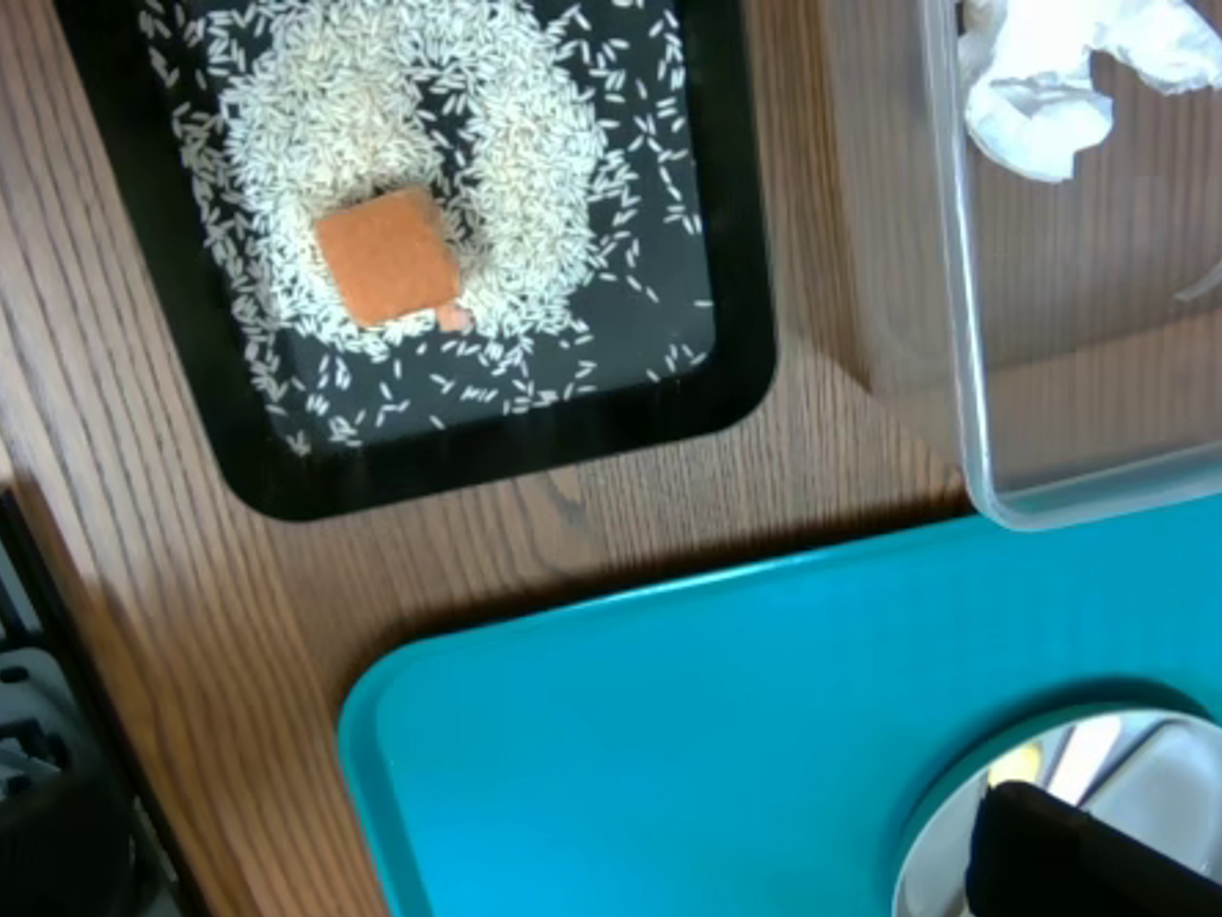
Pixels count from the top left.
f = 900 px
distance from the black tray located at (x=342, y=480) to the teal serving tray located at (x=642, y=761) is roughly 18.2 cm
The estimated width of the orange cube located at (x=392, y=262) is 3.6 cm.
